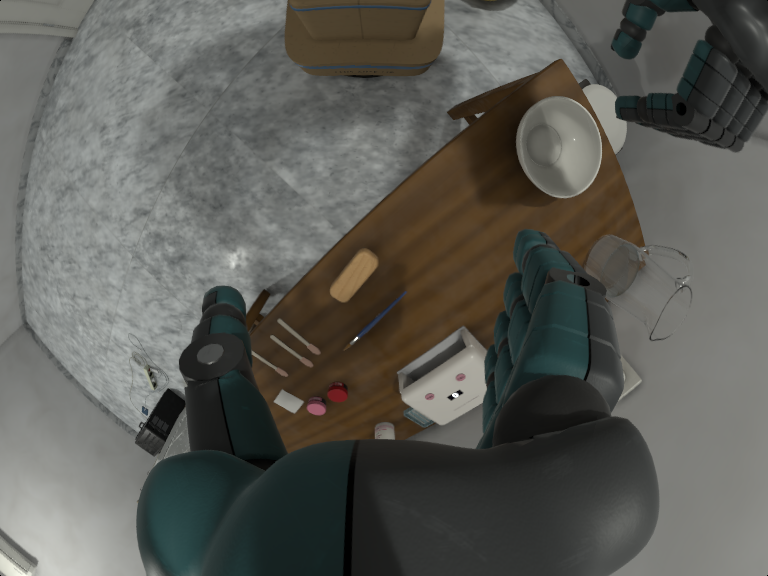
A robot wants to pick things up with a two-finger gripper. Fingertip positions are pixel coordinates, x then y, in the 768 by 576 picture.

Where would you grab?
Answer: [[339, 261], [368, 281]]

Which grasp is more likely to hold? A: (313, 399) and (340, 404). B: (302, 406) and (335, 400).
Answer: B

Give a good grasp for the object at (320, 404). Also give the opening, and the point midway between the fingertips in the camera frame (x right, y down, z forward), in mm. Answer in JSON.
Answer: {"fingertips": [[304, 399], [330, 405]], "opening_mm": 61, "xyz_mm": [-154, 264, 618]}

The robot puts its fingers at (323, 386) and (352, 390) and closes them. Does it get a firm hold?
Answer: Yes

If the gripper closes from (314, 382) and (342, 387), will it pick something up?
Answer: No

